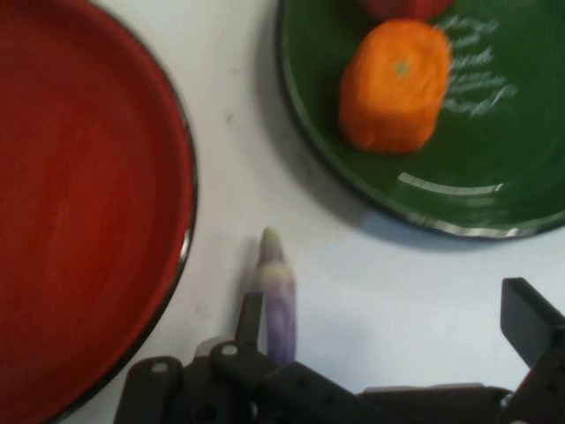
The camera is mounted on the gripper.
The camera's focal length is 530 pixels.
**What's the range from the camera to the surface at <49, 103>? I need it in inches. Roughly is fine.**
12

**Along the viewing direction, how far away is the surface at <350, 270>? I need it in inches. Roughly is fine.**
12

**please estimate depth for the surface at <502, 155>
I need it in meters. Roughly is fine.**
0.31

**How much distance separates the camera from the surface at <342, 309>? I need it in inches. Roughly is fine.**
11

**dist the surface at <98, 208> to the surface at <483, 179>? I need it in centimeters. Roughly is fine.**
22

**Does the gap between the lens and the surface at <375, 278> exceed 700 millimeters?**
nope

